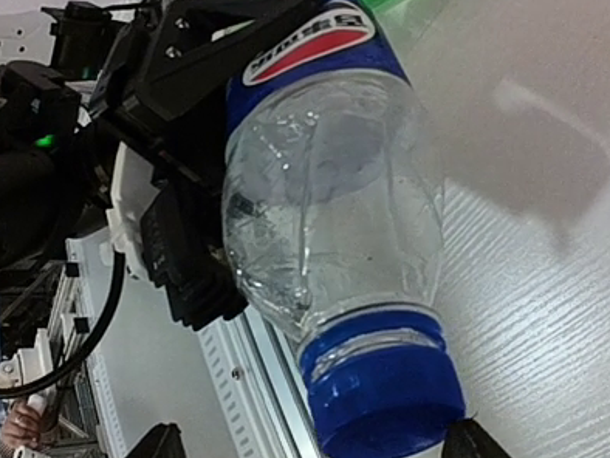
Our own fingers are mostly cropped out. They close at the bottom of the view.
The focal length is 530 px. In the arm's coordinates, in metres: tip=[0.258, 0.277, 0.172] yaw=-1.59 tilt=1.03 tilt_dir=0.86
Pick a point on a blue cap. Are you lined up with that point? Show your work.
Blue cap: at (389, 401)
Going straight down, the gripper lands at: (331, 446)
Gap right in the picture ~ 0.015 m
Gap up in the picture ~ 0.012 m
Picture right, in the arm's axes = (cos(yaw), sin(yaw)) = (cos(-1.59), sin(-1.59)) = (-0.019, -1.000)
Picture up, in the arm's axes = (-sin(yaw), cos(yaw)) = (1.000, -0.019)
Move = gap right * picture right + gap up * picture up = 0.015 * (-0.019, -1.000) + 0.012 * (1.000, -0.019) = (0.012, -0.015) m
New position = tip + move = (0.258, 0.277) + (0.012, -0.015) = (0.270, 0.262) m
Distance to move = sqrt(0.012**2 + (-0.015)**2) = 0.019 m
Lined up (within 0.02 m)? 0.019 < 0.02, so yes
